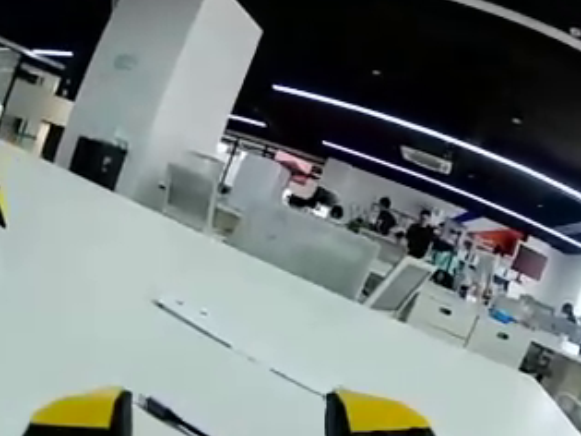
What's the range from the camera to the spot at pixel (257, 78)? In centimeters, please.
Close to 532.1 centimeters.

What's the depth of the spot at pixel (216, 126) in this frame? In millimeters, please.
Depth: 3702 millimeters.

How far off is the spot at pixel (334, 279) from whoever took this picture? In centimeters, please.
About 111.4 centimeters from the camera.

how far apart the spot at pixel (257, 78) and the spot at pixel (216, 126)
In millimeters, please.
Somewhere around 1975 millimeters.

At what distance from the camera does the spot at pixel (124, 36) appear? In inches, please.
The camera is 122.3 inches from the spot at pixel (124, 36).

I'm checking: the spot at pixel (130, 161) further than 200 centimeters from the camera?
Yes

